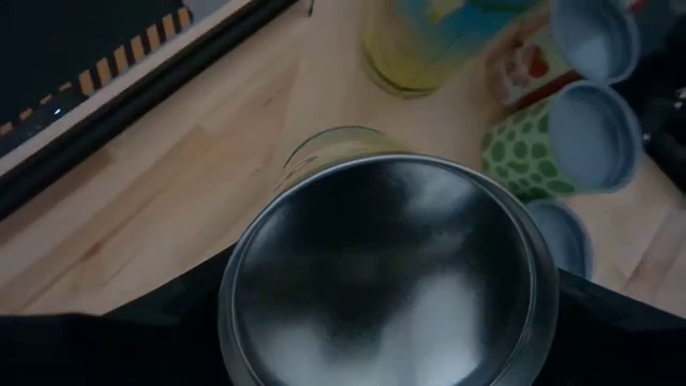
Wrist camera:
Question: will need to grip the green dotted can located at 563,149, how wide is it
Answer: I'd put it at 2.2 inches.

